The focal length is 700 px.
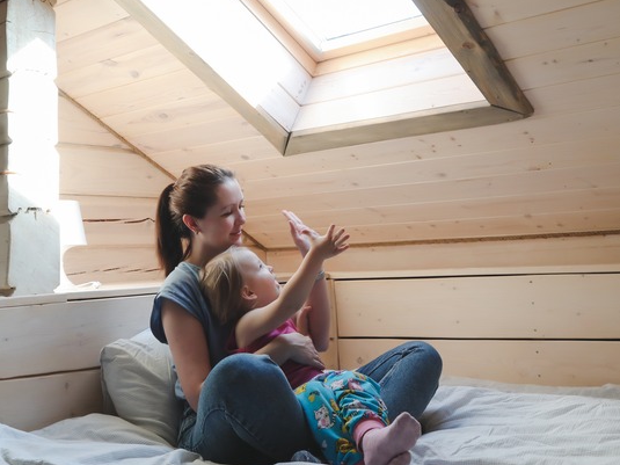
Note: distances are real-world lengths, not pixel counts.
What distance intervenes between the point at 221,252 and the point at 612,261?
1.24 meters

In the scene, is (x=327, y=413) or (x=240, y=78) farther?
(x=240, y=78)

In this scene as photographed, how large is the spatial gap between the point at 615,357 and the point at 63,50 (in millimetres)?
1915

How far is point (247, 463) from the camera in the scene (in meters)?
1.34

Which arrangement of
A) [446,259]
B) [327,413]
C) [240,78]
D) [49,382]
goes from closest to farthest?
[327,413], [49,382], [240,78], [446,259]

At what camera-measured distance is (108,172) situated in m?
2.54

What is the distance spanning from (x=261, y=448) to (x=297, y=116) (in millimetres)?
1232

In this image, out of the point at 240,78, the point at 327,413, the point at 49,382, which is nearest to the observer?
the point at 327,413

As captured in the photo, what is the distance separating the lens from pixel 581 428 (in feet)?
4.72

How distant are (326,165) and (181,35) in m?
0.62

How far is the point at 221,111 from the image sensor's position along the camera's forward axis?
223cm

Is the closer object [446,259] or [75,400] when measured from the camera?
[75,400]

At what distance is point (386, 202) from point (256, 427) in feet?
4.07

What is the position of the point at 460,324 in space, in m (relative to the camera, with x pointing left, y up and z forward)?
(-0.50, -0.30, 2.32)

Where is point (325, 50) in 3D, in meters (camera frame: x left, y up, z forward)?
(-0.05, 0.58, 2.25)

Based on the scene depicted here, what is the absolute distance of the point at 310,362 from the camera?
1498 mm

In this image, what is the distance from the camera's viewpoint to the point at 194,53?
1.97 meters

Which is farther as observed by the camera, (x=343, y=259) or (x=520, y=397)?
(x=343, y=259)

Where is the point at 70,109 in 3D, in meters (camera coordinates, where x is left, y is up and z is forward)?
(0.82, 0.42, 2.44)

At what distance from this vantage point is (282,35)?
2.21m

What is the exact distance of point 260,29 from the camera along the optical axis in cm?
214

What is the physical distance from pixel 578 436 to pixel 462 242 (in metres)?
1.12

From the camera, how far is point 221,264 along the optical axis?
4.95ft
